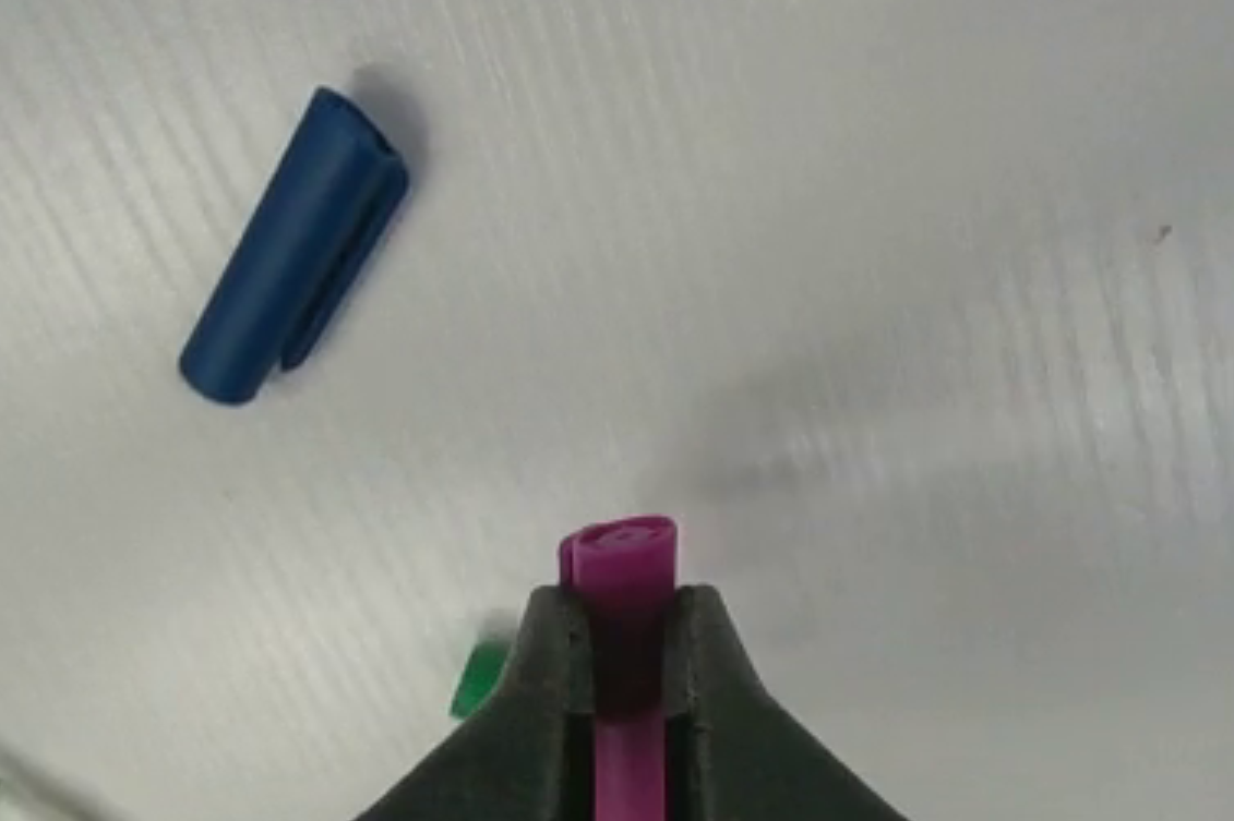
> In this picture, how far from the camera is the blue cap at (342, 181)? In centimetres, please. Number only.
15.3
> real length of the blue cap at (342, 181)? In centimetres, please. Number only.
4.1
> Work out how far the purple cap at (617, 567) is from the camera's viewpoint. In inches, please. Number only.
5.4
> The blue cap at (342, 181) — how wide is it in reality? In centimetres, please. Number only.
1.4
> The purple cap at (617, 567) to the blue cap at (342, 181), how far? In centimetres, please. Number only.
5.8
